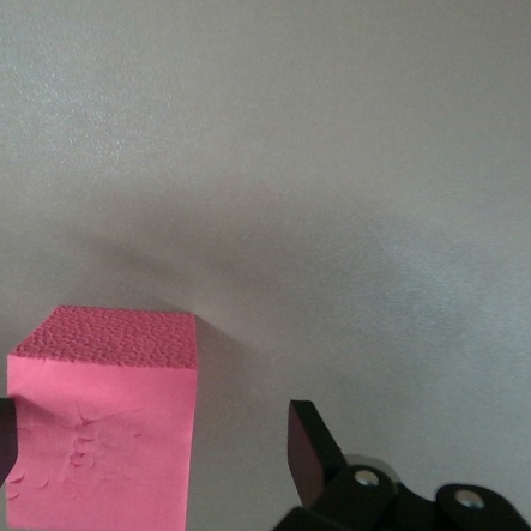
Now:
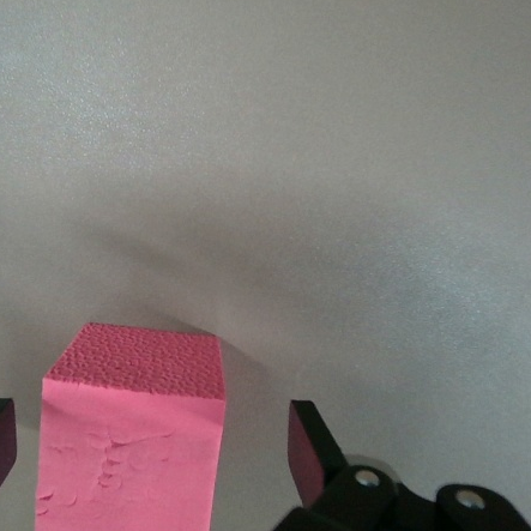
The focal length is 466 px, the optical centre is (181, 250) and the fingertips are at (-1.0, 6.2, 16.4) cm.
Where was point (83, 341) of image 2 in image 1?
[53, 321]
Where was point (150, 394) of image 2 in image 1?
[119, 367]
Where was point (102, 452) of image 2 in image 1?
[72, 430]
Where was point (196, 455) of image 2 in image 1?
[170, 428]
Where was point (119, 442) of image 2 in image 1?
[89, 419]
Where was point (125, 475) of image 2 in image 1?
[97, 453]
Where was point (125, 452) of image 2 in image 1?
[96, 429]
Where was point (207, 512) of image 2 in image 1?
[184, 488]
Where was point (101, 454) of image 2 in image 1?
[71, 432]
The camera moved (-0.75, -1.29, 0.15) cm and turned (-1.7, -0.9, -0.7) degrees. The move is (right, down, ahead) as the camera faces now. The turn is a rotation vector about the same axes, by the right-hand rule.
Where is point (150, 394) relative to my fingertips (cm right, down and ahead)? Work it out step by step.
In image 1: (119, 367)
Lens distortion: small
With the camera's turn undone = (119, 367) rotated by (1.7, 0.9, 0.7) degrees = (126, 351)
Disparity in y = 351 - 394 = -43 px
Pixels from centre = 351 - 250 = 101 px
Depth = (focal length · move down - pixels from centre · move ahead) / disparity = (466 · (-1.29) - 101 · 0.15) / (-43) = (-601.14 - 15.15) / (-43) = -616.29 / (-43) = 14.3 cm
Right of the camera = (x - centre x) · depth / focal length = (150 - 181) · 14.3 / 466 = -1.0 cm
Down from the camera = (y - centre y) · depth / focal length = (394 - 250) · 14.3 / 466 = 4.4 cm
Offset = (right, down, depth) - fingertips = (-1.0, 4.4, 14.3) - (-1.0, 6.2, 16.4) = (0.0, -1.8, -2.1) cm
Between the fingers? no
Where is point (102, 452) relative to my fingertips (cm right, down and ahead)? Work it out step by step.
In image 1: (72, 430)
Lens distortion: small
With the camera's turn undone = (72, 430) rotated by (1.7, 0.9, 0.7) degrees = (79, 412)
Disparity in y = 412 - 452 = -40 px
Pixels from centre = 412 - 250 = 162 px
Depth = (focal length · move down - pixels from centre · move ahead) / disparity = (466 · (-1.29) - 162 · 0.15) / (-40) = (-601.14 - 24.3) / (-40) = -625.44 / (-40) = 15.6 cm
Right of the camera = (x - centre x) · depth / focal length = (102 - 181) · 15.6 / 466 = -2.6 cm
Down from the camera = (y - centre y) · depth / focal length = (452 - 250) · 15.6 / 466 = 6.8 cm
Offset = (right, down, depth) - fingertips = (-2.6, 6.8, 15.6) - (-1.0, 6.2, 16.4) = (-1.6, 0.6, -0.8) cm
Between the fingers? yes
